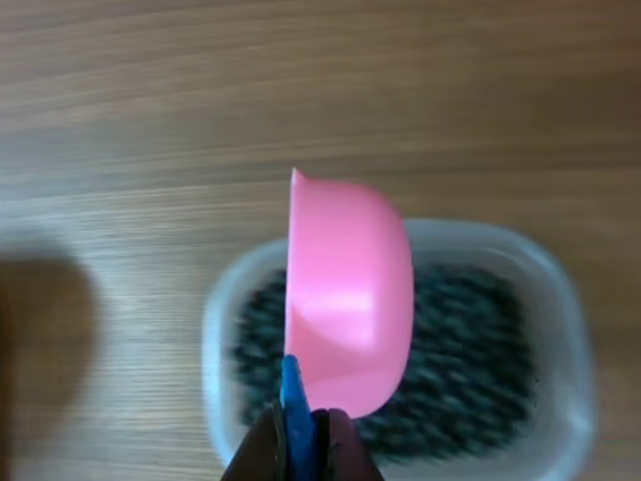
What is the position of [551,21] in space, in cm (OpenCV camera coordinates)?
(14.0, -13.3, 31.4)

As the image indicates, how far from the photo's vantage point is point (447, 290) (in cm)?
25.5

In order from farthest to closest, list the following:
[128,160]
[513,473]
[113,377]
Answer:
1. [128,160]
2. [113,377]
3. [513,473]

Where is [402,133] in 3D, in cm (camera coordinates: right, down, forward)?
(5.0, -6.5, 31.4)

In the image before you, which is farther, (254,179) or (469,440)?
(254,179)

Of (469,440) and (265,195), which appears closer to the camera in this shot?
(469,440)

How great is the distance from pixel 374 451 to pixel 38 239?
258mm

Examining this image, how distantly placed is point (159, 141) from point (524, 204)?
0.233 m

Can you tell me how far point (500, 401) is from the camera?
9.55 inches

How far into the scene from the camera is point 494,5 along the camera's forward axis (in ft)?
1.057

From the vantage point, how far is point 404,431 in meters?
0.247

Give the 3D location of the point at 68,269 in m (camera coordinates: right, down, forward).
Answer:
(-0.166, 0.019, 0.333)

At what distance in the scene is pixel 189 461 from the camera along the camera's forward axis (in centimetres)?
29.5

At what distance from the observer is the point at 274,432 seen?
80 millimetres

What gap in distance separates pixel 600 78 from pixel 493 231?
0.150 m

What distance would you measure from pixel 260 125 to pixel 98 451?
0.225m

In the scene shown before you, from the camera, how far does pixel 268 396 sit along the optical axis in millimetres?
231

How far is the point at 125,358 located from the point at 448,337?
0.195 metres

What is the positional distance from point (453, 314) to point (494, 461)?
6.9 centimetres

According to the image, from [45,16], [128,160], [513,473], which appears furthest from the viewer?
[45,16]

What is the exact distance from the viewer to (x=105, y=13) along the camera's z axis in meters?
0.370

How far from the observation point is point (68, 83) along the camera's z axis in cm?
36.3

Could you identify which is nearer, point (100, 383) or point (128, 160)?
point (100, 383)
